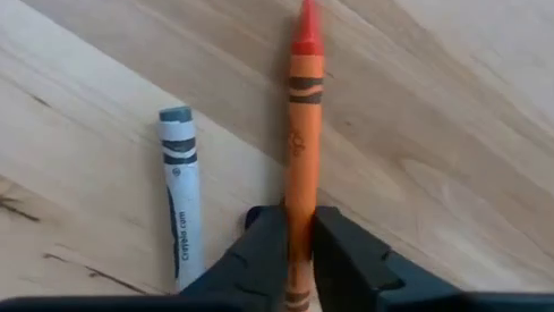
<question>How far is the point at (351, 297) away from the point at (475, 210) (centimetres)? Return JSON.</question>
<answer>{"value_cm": 6.4}</answer>
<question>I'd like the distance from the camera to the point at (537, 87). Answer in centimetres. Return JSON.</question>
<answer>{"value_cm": 10.5}</answer>
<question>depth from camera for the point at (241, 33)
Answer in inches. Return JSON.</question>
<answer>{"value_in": 3.7}</answer>
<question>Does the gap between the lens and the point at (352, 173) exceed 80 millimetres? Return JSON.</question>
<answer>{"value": true}</answer>
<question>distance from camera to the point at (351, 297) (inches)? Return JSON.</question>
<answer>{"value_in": 2.7}</answer>
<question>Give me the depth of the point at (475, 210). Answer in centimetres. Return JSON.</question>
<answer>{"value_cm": 11.3}</answer>
